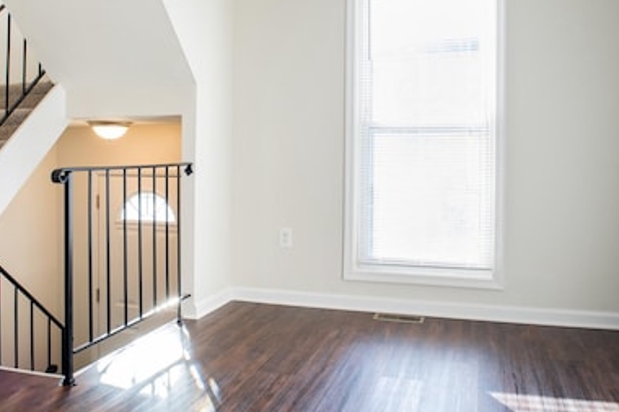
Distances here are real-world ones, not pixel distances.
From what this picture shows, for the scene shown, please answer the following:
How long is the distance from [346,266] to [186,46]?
1692 mm

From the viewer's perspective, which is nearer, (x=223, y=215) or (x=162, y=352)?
(x=162, y=352)

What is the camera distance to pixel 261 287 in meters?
4.28

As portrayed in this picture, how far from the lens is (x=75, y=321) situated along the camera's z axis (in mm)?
5142

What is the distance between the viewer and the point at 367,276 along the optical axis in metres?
4.10

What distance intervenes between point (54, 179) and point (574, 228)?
9.36 ft

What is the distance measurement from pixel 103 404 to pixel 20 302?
107 inches

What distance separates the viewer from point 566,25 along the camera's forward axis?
374 centimetres

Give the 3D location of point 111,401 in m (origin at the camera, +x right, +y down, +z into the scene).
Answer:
(-0.76, 0.75, 2.43)

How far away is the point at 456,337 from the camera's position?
3539mm

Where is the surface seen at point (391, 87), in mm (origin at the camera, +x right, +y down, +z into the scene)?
(509, -750, 4033)

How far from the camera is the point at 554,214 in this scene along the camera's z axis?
3.82m

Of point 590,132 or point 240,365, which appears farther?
point 590,132

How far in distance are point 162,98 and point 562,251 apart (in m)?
2.49

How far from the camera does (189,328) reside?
11.6 ft

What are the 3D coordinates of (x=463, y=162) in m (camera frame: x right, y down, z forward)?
(0.92, -0.27, 3.95)

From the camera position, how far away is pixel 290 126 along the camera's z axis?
4182 millimetres

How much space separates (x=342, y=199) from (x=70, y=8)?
1998 mm

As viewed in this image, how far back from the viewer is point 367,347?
3307 millimetres

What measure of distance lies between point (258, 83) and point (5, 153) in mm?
1668

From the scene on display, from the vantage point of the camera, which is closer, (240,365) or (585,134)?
(240,365)
